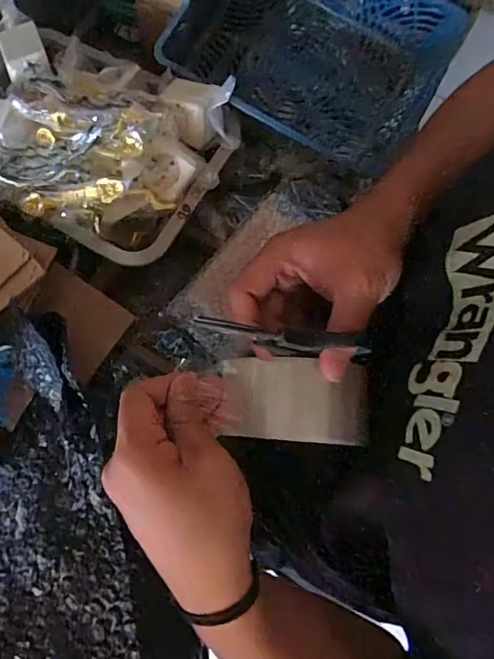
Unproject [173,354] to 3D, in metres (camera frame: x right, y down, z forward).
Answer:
(-0.088, 0.023, 0.559)

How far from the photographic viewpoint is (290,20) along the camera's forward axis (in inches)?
24.30

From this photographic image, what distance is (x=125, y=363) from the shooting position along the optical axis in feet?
1.75

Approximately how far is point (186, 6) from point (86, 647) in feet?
1.97

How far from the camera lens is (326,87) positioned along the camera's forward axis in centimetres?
62.2

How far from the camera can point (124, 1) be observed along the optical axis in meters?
0.60

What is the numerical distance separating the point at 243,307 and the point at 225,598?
0.14 meters

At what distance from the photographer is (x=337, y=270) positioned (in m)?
0.29

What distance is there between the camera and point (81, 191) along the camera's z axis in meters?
0.46

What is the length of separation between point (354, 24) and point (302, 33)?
0.06 metres

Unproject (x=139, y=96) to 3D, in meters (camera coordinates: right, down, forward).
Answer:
(-0.116, -0.251, 0.488)

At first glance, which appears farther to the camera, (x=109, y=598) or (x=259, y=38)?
(x=259, y=38)

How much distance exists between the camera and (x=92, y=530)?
33.6cm

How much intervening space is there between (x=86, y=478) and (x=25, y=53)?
1.515ft

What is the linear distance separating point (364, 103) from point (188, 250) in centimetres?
28.5

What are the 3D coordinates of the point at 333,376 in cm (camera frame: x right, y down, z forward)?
(4.3, 2.3, 28.7)

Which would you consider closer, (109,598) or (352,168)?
(109,598)

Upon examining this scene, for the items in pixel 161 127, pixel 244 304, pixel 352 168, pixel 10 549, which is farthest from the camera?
pixel 352 168

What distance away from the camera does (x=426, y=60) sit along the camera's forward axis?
2.026 feet

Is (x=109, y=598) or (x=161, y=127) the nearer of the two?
(x=109, y=598)

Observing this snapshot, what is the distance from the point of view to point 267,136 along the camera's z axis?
61.0 centimetres

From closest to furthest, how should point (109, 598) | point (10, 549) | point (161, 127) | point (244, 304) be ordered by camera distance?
point (244, 304)
point (109, 598)
point (10, 549)
point (161, 127)
